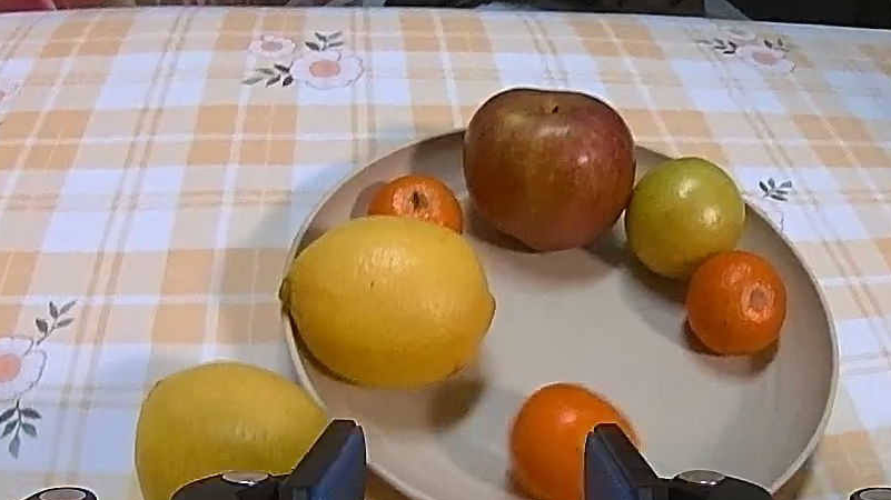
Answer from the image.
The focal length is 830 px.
[request] Is the orange at (552, 427)'s pixel column index in the image lower than the lemon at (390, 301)'s?
[reply] no
[request] Which edge should a side-to-side scan start from, left or right, if the lemon is meant to come after the orange at (552, 427)?
[reply] right
